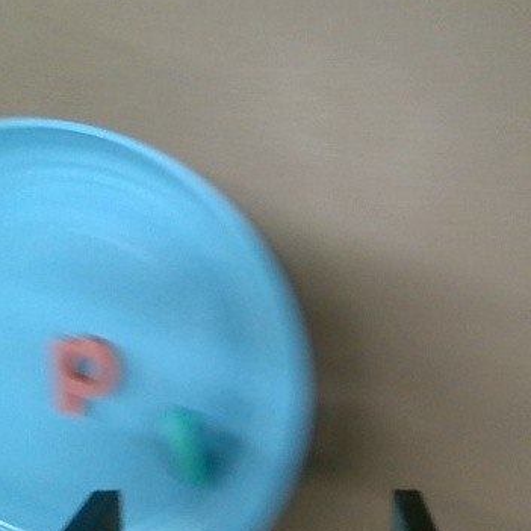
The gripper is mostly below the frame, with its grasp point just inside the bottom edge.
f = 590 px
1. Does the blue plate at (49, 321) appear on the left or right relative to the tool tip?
left
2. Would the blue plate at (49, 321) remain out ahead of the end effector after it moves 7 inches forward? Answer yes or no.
no
